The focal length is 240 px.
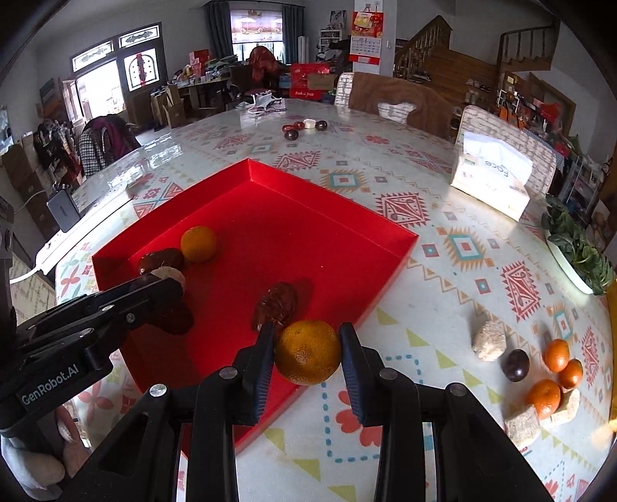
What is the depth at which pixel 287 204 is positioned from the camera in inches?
10.40

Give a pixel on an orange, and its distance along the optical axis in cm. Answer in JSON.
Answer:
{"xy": [307, 352], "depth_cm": 9.7}

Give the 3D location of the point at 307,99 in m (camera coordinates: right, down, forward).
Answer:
(0.027, -1.868, 2.166)

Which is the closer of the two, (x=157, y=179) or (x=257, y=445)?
(x=257, y=445)

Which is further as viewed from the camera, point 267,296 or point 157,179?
point 157,179

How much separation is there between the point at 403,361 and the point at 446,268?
113mm

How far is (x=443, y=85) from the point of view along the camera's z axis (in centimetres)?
220.8

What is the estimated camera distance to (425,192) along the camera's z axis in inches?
11.72

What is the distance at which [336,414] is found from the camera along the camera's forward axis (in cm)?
13.1

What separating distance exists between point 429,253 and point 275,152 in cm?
29.8

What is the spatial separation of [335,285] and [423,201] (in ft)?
0.630

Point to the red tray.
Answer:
[390,267]

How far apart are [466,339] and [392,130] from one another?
0.519 meters

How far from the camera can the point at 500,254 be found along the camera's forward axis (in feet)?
0.723

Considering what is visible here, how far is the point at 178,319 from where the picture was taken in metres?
0.157

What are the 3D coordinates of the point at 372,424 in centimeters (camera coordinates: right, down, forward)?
(2.2, 5.2, 6.3)

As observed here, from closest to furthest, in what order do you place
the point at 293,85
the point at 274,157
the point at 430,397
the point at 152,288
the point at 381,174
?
the point at 430,397 < the point at 152,288 < the point at 381,174 < the point at 274,157 < the point at 293,85

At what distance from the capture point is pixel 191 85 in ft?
9.156

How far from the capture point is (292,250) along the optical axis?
218mm
